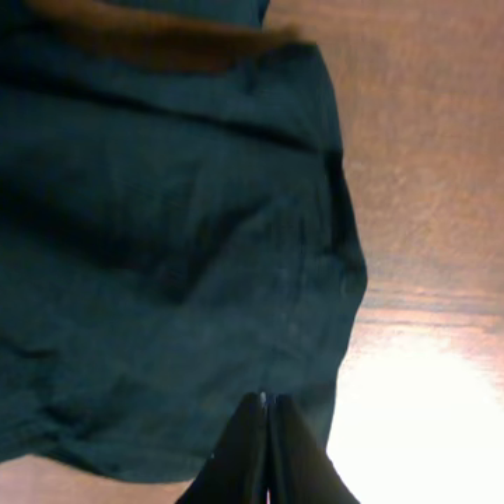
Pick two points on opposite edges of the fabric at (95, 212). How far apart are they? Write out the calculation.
Physical size ≈ 24.1 cm
Endpoints: (95, 59), (95, 472)
Apparent size = 472 − 59 = 413 px
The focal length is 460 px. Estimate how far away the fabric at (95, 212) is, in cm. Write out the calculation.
Depth = focal length × physical size / apparent size = 460 × 24.1 / 413 = 26.8 cm
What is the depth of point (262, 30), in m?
0.259
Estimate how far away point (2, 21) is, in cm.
24.7
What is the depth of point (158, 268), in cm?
26.2
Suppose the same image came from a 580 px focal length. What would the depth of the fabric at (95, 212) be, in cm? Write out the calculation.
Depth = focal length × physical size / apparent size = 580 × 24.1 / 413 = 33.8 cm
